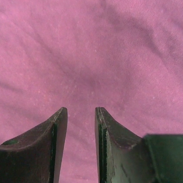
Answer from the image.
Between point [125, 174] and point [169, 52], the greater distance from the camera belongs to point [169, 52].
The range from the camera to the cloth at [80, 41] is 17.4 centimetres.
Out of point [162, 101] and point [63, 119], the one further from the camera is point [162, 101].
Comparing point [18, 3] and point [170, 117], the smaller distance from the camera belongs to point [18, 3].
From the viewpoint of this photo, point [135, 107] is 19.7 centimetres away.
